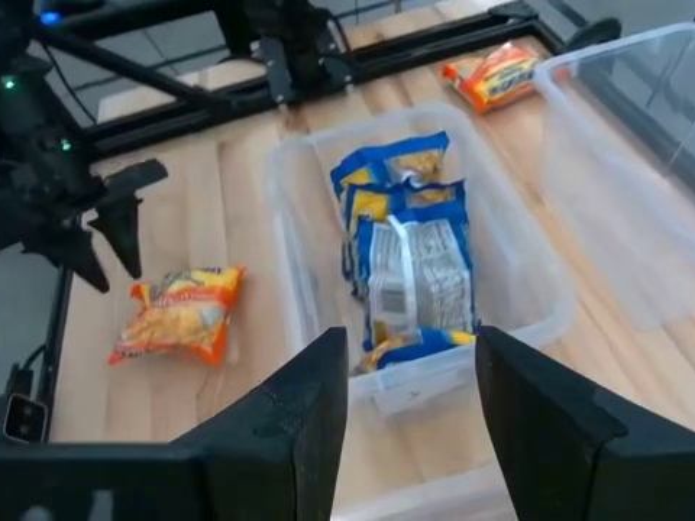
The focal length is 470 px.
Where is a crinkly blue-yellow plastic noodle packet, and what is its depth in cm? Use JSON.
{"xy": [413, 248], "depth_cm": 40.2}
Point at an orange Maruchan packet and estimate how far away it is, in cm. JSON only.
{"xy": [178, 324], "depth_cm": 45.8}
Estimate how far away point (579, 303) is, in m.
0.46
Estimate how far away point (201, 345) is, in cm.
45.8
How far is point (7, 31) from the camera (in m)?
0.37
